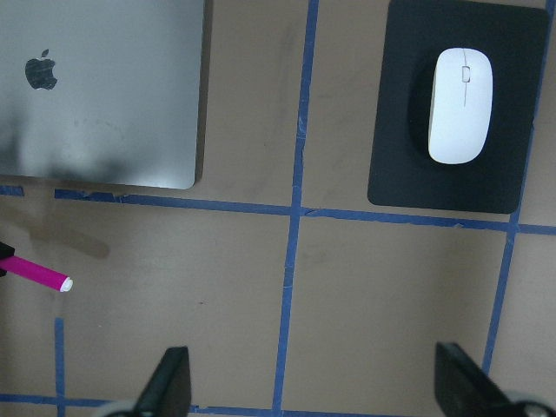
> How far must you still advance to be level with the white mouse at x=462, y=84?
Approx. 245 millimeters.
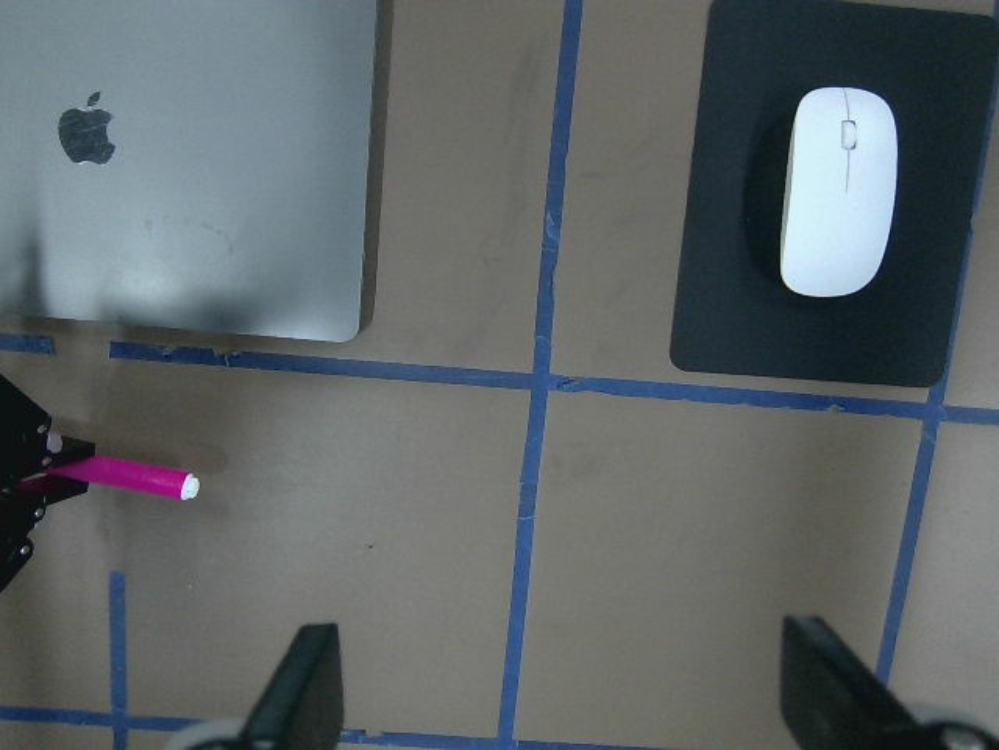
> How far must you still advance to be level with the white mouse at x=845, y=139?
Approx. 244 millimeters.
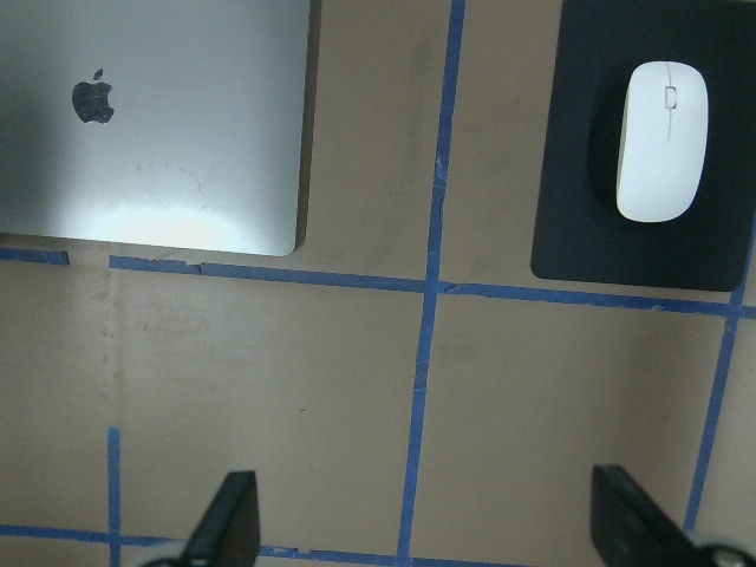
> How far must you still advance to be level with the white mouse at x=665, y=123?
Approx. 237 millimeters.
